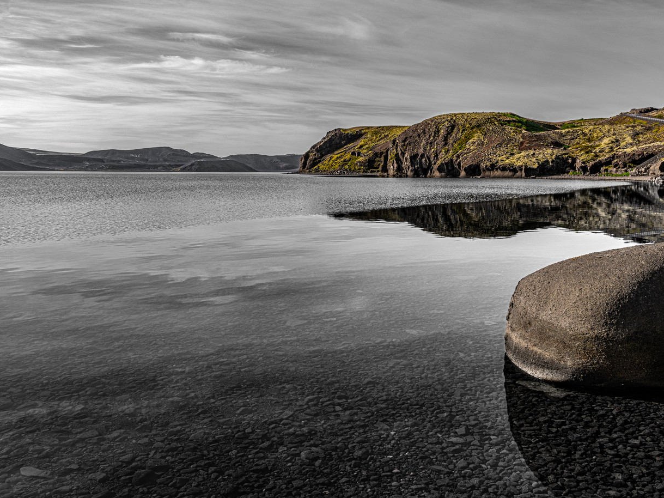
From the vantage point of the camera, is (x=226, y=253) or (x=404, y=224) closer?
(x=226, y=253)

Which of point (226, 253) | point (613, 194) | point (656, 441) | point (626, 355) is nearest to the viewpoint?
point (656, 441)

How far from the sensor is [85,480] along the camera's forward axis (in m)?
7.64

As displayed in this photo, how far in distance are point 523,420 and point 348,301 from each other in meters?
8.56

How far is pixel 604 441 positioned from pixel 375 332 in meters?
6.62

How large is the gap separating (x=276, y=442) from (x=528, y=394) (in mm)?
5075

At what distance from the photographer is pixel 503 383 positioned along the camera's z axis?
10343mm

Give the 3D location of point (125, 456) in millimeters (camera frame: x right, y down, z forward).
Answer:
(-3248, 3293, 8214)

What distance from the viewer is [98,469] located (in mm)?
7913

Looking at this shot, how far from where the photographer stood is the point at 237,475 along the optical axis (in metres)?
7.62

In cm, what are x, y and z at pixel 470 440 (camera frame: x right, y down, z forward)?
(235, 323, 832)

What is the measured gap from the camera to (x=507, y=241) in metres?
29.4

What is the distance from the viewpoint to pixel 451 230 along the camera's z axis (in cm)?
3545

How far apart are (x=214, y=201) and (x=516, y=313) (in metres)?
65.4

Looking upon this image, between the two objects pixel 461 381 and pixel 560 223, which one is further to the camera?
pixel 560 223

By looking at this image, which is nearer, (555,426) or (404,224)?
(555,426)

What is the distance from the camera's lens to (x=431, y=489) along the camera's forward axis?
7095 mm

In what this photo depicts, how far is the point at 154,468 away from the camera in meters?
7.87

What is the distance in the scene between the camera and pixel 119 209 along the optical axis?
57252 millimetres

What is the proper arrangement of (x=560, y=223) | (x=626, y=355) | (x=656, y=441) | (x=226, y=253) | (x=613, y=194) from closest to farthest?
(x=656, y=441) → (x=626, y=355) → (x=226, y=253) → (x=560, y=223) → (x=613, y=194)

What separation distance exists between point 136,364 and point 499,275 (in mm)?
14109

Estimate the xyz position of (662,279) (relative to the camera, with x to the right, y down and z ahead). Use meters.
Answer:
(6.60, 0.62, 9.60)

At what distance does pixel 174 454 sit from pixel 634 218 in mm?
42522
